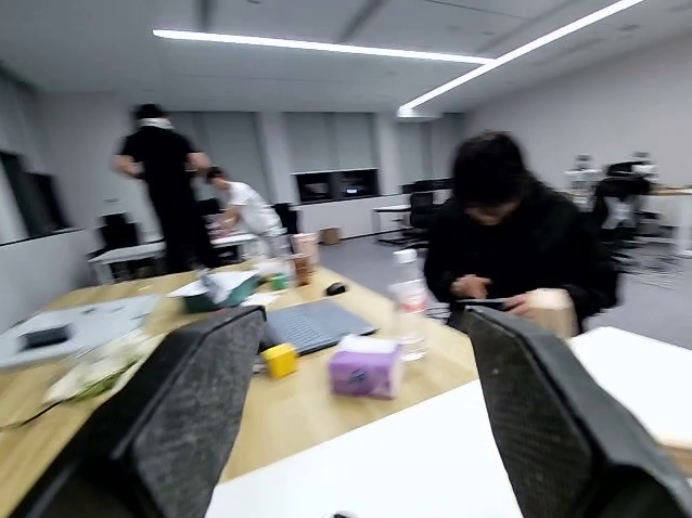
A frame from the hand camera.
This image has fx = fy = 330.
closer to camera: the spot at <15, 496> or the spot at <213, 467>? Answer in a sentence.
In the comparison between the spot at <15, 496> and the spot at <213, 467>, the closer to the camera is the spot at <213, 467>.
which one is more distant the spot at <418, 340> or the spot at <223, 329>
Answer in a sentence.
Of the spot at <418, 340> and the spot at <223, 329>, the more distant from the viewpoint is the spot at <418, 340>.
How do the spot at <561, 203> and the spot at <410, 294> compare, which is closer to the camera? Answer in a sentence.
Between the spot at <561, 203> and the spot at <410, 294>, the one closer to the camera is the spot at <410, 294>.
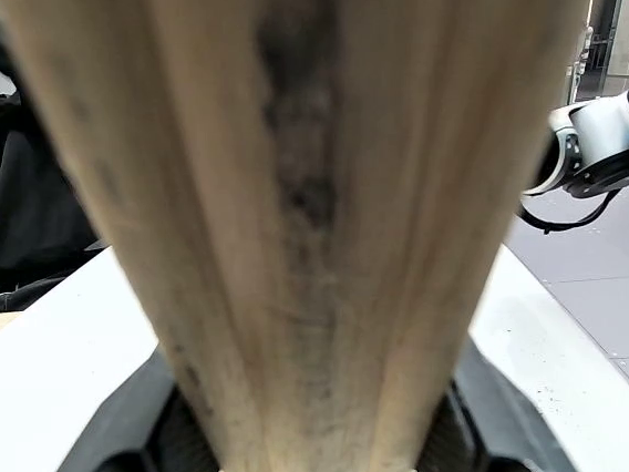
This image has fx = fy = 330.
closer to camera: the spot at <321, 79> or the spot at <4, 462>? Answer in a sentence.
In the comparison between the spot at <321, 79> and the spot at <4, 462>, the closer to the camera is the spot at <321, 79>.
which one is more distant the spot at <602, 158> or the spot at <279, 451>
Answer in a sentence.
Of the spot at <602, 158> and the spot at <279, 451>, the more distant from the viewpoint is the spot at <602, 158>.
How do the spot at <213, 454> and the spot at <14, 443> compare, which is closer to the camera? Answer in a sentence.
Between the spot at <213, 454> and the spot at <14, 443>, the one closer to the camera is the spot at <213, 454>.
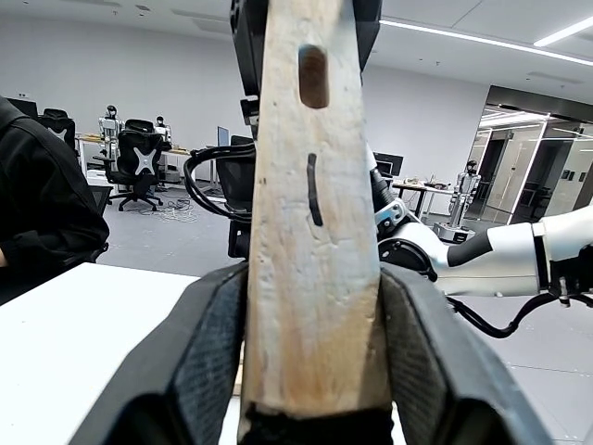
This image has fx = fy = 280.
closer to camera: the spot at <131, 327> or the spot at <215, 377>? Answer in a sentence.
In the comparison between the spot at <131, 327> and the spot at <215, 377>, the closer to the camera is the spot at <215, 377>.
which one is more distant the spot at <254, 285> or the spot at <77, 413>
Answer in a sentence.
Of the spot at <254, 285> and the spot at <77, 413>, the more distant from the viewpoint is the spot at <77, 413>.
